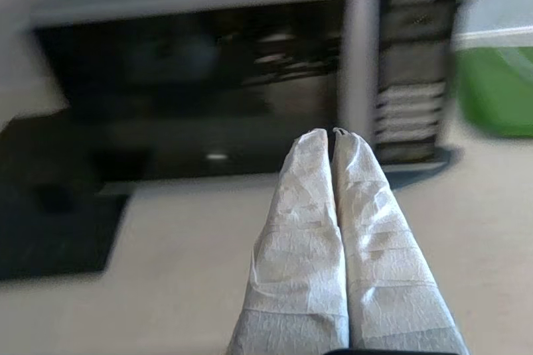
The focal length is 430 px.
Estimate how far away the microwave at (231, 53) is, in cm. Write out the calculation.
True size: about 45.3 cm
Edge pixels: (45, 61), (449, 44)
Apparent size = sqrt((449 - 45)^2 + (61 - 44)^2) = 404 px
Depth = focal length * true size / apparent size = 430 * 45.3 / 404 = 48.2 cm
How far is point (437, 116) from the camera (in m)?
0.54
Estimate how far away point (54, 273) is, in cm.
49.9
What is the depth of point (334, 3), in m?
0.45
